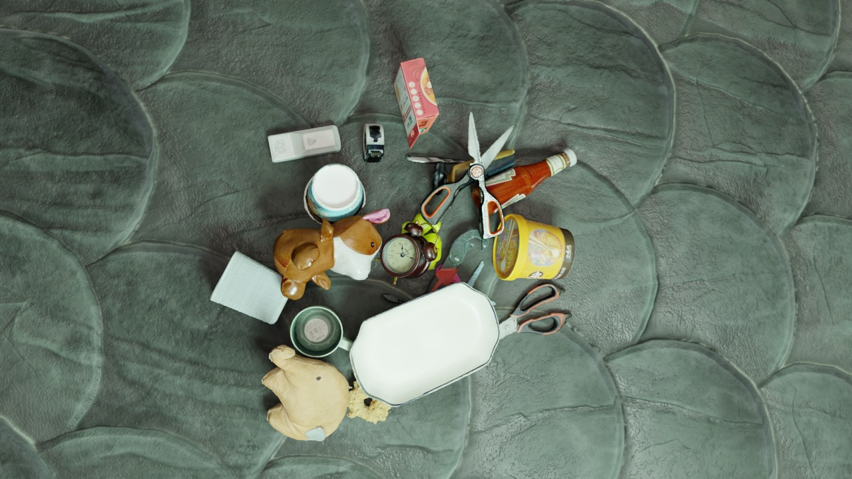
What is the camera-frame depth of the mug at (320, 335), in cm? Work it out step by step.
Opposite edges: (291, 341), (351, 341)
True size across the line of sight ≈ 10.2 cm
Size in pixels = 351 - 291 = 60 px
Focal length ≈ 610 px
Distance = focal length · true size / size in pixels = 610 · 10.2 / 60 = 103.7 cm
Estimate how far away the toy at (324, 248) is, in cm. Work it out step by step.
Opposite edges: (272, 249), (389, 217)
True size across the line of sight ≈ 20.1 cm
Size in pixels = √((389 - 272)² + (249 - 217)²) = 121 px
Distance = focal length · true size / size in pixels = 610 · 20.1 / 121 = 101.3 cm
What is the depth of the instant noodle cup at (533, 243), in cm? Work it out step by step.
Opposite edges: (492, 247), (574, 247)
True size across the line of sight ≈ 14.6 cm
Size in pixels = 574 - 492 = 82 px
Distance = focal length · true size / size in pixels = 610 · 14.6 / 82 = 108.6 cm
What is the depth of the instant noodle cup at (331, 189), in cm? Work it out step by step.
Opposite edges: (303, 193), (365, 193)
True size across the line of sight ≈ 10.5 cm
Size in pixels = 365 - 303 = 62 px
Distance = focal length · true size / size in pixels = 610 · 10.5 / 62 = 103.3 cm
